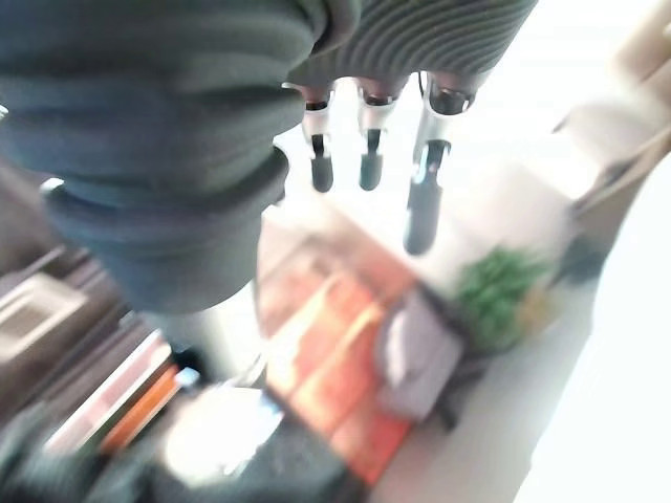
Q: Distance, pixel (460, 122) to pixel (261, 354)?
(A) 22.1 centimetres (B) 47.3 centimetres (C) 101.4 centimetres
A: (A)
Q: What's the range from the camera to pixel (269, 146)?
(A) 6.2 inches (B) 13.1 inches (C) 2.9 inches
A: (C)
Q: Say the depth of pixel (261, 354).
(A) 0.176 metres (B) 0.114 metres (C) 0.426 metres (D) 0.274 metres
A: (D)
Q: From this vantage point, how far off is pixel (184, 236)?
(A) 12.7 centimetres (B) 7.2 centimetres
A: (B)
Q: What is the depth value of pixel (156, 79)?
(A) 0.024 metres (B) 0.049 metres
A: (B)
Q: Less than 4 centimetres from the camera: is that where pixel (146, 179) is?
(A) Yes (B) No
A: (B)
